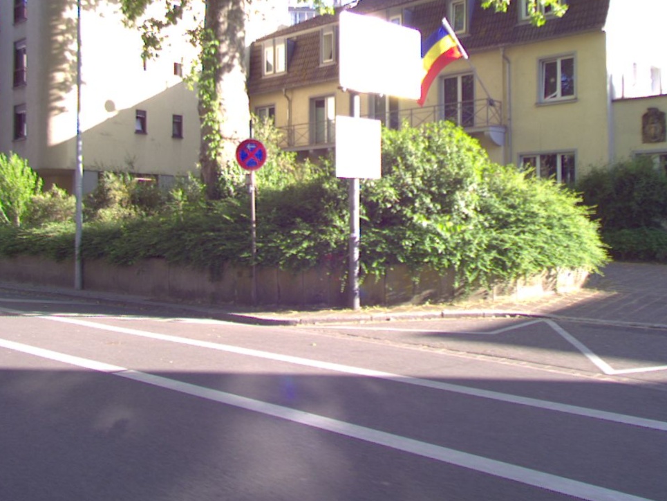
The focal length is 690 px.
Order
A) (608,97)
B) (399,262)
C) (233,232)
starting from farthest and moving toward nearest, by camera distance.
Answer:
(608,97) → (233,232) → (399,262)

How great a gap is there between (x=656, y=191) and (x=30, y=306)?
56.3 feet

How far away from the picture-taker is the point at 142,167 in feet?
97.7

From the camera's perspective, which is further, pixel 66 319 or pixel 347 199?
pixel 66 319

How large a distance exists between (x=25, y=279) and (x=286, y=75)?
17454mm

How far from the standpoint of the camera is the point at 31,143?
2741cm

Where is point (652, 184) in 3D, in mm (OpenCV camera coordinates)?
(9156, -1840, 19595)

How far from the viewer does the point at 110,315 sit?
588 inches

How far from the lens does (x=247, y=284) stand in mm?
13005

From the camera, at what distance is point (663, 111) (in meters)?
21.6

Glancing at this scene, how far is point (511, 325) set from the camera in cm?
1161

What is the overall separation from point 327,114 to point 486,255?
64.9 feet

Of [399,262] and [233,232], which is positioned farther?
[233,232]

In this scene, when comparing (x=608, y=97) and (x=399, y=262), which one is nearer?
(x=399, y=262)

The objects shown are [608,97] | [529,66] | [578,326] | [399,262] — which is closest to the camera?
[578,326]

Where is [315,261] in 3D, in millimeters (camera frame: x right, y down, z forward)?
(-322, 184, 12496)

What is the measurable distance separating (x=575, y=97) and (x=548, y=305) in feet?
41.6

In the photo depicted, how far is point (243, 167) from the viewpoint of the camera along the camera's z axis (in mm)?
15724

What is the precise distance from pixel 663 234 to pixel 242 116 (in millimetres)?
12166

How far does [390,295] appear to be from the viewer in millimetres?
12243

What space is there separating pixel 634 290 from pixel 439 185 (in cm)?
478

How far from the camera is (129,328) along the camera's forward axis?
12624mm

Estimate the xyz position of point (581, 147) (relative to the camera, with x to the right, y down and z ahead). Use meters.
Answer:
(8.38, -3.40, 23.02)
